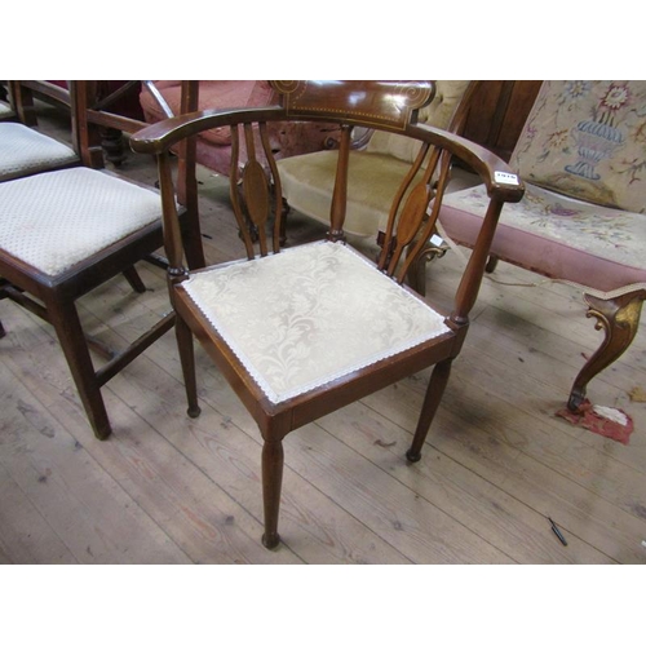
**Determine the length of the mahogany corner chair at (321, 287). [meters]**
0.902

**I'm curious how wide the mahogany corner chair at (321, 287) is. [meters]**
0.592

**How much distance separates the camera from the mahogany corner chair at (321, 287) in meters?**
1.119

